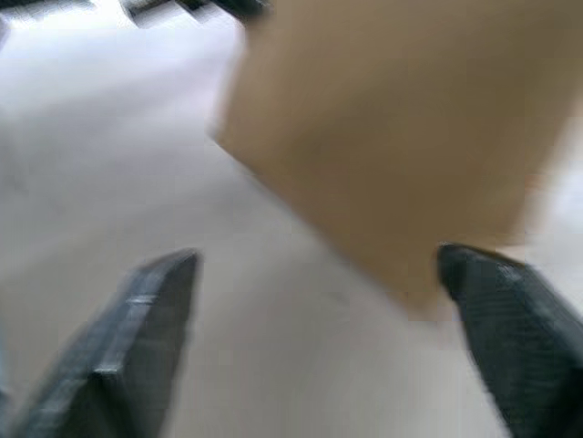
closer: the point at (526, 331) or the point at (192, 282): the point at (526, 331)
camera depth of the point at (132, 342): 6.1 cm
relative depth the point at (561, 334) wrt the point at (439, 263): -4.1 cm
